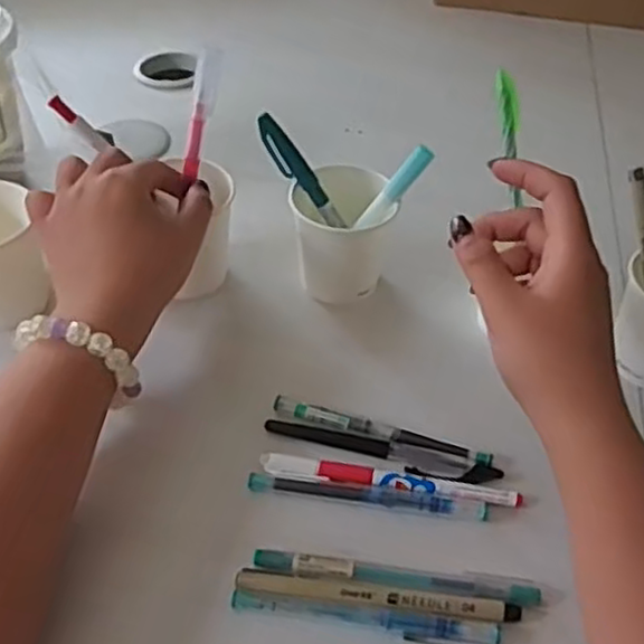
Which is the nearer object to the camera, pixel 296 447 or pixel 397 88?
pixel 296 447

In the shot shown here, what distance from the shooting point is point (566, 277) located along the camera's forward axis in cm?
36.0

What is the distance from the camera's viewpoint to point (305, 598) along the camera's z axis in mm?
381

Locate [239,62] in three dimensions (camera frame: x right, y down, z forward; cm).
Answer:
(-7.5, -23.8, 73.6)

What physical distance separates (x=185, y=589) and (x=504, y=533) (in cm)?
16.7

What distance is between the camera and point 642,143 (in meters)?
0.875

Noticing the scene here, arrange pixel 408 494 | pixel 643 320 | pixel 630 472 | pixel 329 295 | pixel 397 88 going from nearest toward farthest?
pixel 630 472 < pixel 408 494 < pixel 643 320 < pixel 329 295 < pixel 397 88

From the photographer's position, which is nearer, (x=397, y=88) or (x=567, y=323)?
(x=567, y=323)

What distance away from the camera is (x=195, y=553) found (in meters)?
0.403

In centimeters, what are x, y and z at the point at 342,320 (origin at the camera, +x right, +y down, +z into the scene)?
(1.4, -0.1, 52.7)

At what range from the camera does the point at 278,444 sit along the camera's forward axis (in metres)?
0.450

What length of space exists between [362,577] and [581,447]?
127 mm

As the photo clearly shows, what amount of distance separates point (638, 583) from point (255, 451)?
0.214 m

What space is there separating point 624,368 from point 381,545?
20.2cm

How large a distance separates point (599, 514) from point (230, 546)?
0.604 feet

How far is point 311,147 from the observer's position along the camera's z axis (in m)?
0.676

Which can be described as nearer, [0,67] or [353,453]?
[353,453]

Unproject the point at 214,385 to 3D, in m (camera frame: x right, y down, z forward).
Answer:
(-0.065, 0.038, 0.481)

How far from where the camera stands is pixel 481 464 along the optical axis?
44.0cm

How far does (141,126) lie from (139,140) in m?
0.011

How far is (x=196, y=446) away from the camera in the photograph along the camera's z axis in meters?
0.449

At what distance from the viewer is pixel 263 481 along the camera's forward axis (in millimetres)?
429

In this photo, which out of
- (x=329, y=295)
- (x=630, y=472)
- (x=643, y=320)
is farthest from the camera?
(x=329, y=295)
